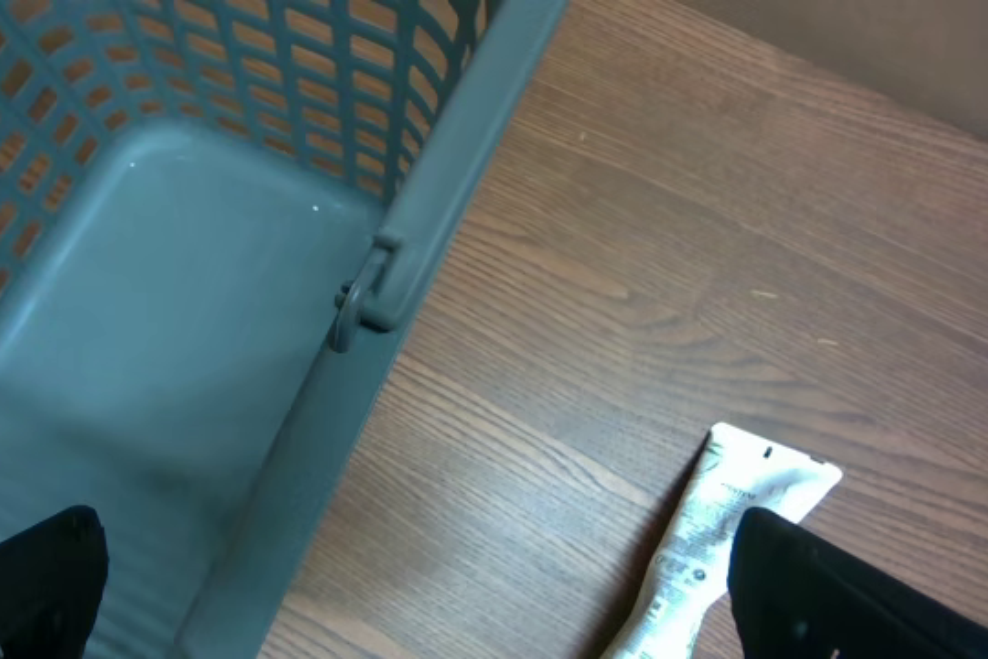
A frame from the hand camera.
the basket at column 149, row 183 L-R distance from jaws (cm; count right as positive) ... -18.6
the basket at column 149, row 183 axial distance ahead of gripper (cm) ... 35.1
